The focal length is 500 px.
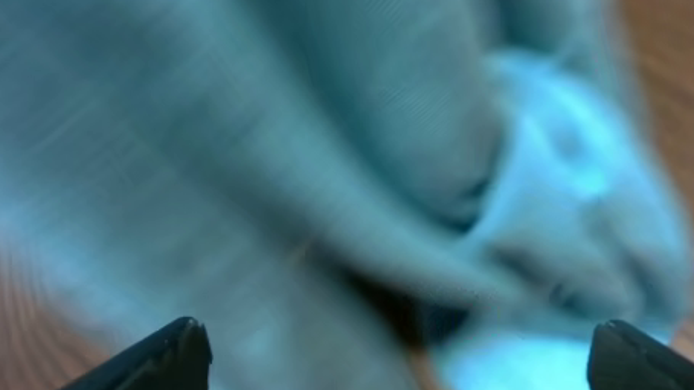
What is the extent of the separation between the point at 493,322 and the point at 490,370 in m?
0.023

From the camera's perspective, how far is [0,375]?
34.4cm

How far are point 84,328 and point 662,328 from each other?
1.109ft

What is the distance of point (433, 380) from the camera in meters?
0.248

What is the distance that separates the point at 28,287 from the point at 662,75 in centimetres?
45.4

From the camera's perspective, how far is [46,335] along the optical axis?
0.348m

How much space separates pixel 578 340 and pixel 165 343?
8.16 inches

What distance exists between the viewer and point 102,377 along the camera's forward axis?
0.239 feet

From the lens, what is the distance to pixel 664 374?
0.068 meters

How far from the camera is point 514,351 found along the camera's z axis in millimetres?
240

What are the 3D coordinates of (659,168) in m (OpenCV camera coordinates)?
(0.177, -0.015, 0.262)

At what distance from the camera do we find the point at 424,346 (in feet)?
0.845

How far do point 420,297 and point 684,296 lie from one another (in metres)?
0.130

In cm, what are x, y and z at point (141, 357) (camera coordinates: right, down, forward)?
(-3.0, 2.4, 7.9)

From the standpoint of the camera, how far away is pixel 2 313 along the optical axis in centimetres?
37.0

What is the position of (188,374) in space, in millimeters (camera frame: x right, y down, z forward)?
(-27, 31, 91)

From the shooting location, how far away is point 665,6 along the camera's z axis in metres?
0.317

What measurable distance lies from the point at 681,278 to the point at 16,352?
0.400 m
